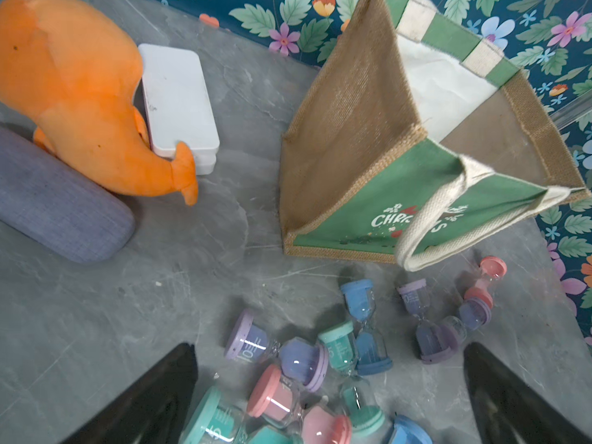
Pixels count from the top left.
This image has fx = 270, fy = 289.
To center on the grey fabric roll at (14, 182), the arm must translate left.
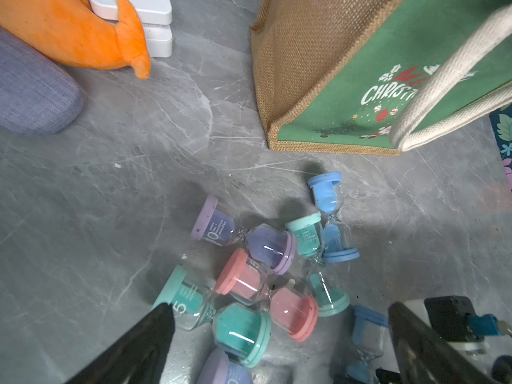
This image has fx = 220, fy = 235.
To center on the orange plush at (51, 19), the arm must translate left.
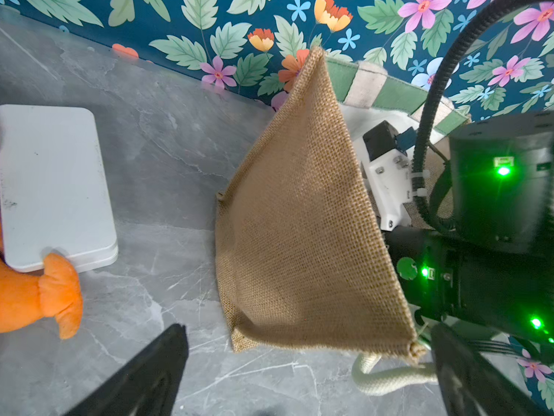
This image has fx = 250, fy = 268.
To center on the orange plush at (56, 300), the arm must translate left.
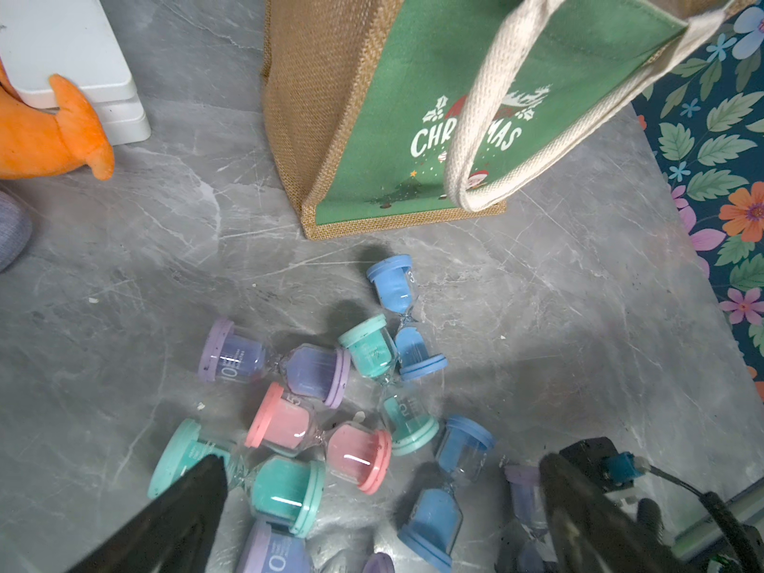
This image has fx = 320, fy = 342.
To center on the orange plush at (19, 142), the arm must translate left.
